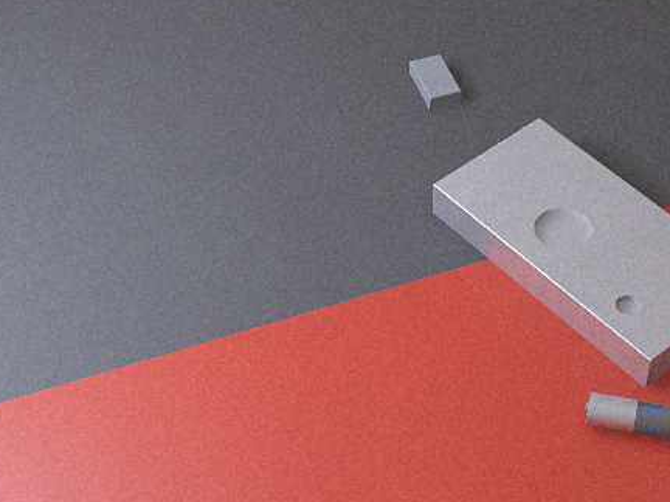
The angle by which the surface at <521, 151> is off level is 0 deg.
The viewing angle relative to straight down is 42 deg.
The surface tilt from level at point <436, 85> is 1 deg.
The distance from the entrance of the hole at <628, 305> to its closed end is 0.4 cm.
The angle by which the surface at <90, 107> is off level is 0 deg.
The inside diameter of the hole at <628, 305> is 1.5 cm.
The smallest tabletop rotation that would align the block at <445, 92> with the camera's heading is 15 deg.
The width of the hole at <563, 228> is 3.5 cm.
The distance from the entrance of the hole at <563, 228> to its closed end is 0.4 cm.
